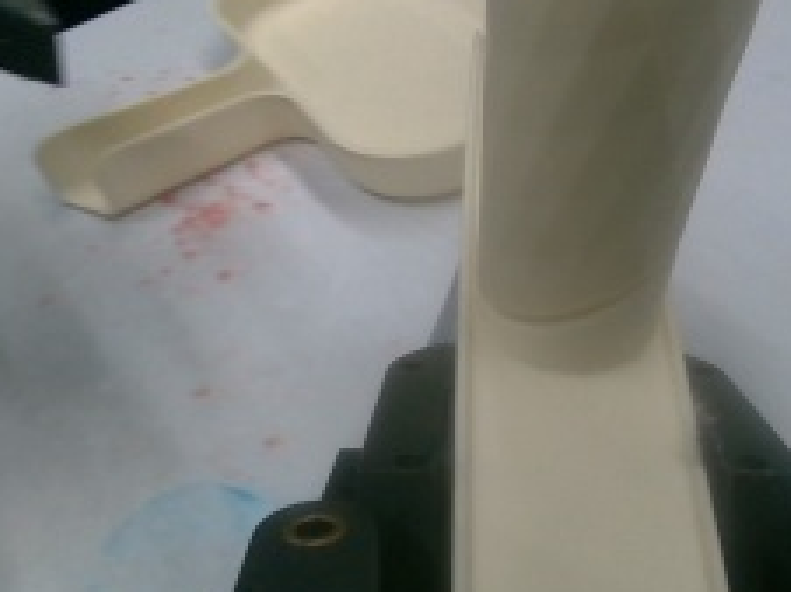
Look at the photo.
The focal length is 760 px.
(1) Determine the length of the handle at <117, 159>. Answer in a sentence.
Solution: The longest measurement of the handle at <117, 159> is around 8.4 cm.
(2) Measured side to side, is the handle at <117, 159> larger than 1.5 cm?
Solution: yes
(3) Checking: how far is the handle at <117, 159> from my camera right now? Answer in a sentence.
Solution: The handle at <117, 159> appears at a camera distance of 24.8 cm.
